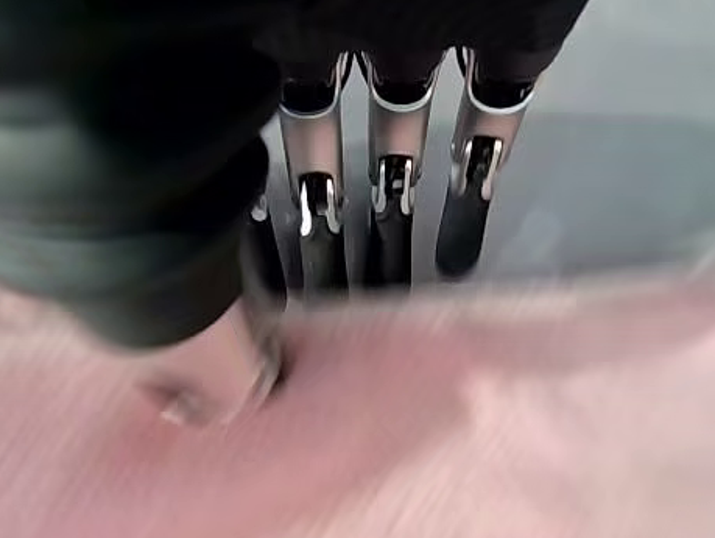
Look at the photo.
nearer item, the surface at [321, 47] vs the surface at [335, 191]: The surface at [321, 47].
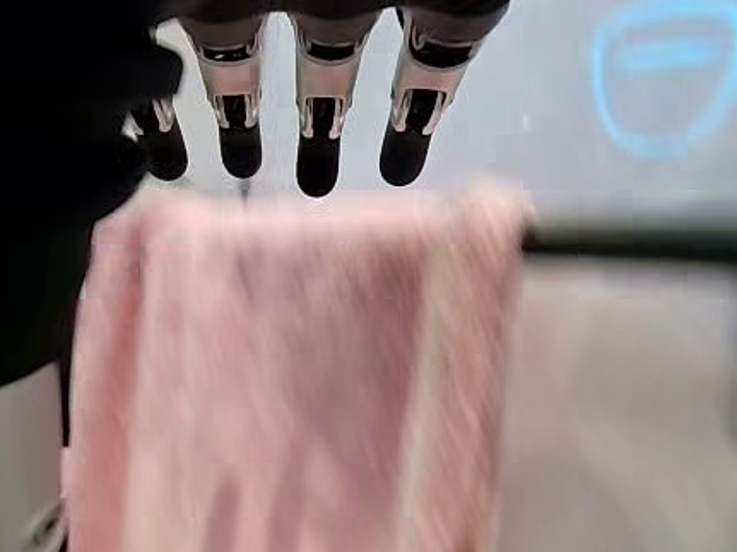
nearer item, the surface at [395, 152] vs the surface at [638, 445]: The surface at [395, 152].
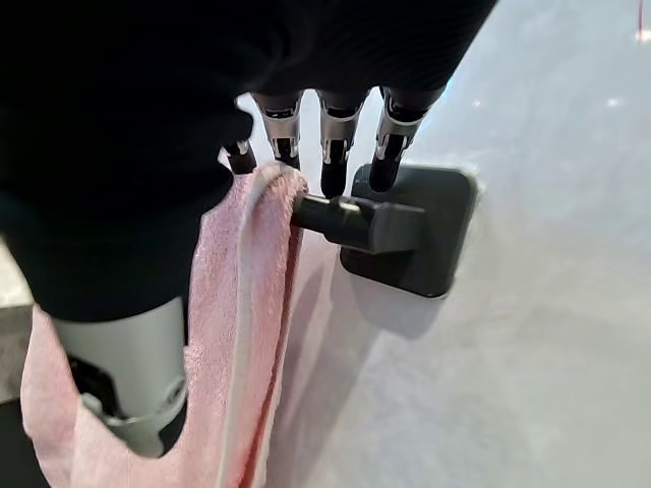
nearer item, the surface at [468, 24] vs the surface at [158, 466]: The surface at [468, 24].
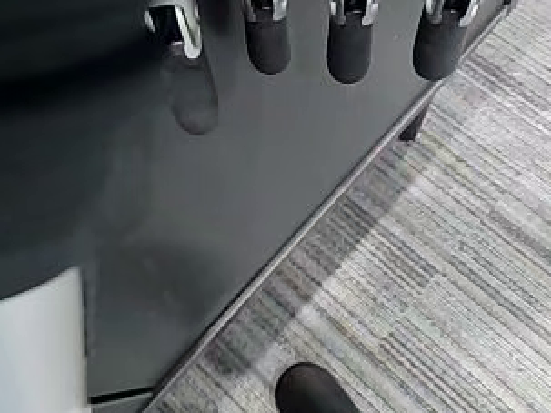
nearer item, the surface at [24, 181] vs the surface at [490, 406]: The surface at [24, 181].
